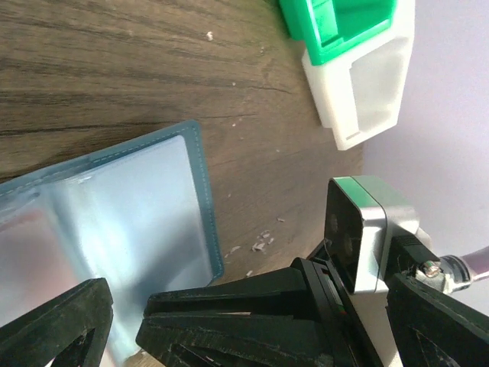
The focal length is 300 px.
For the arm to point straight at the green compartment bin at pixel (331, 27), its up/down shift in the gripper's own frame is 86 mm up.
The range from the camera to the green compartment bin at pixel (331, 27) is 230 mm.
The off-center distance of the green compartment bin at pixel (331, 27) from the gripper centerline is 65 mm to the right.
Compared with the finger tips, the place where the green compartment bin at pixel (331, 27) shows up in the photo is higher.
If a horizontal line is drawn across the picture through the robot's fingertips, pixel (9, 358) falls below it.
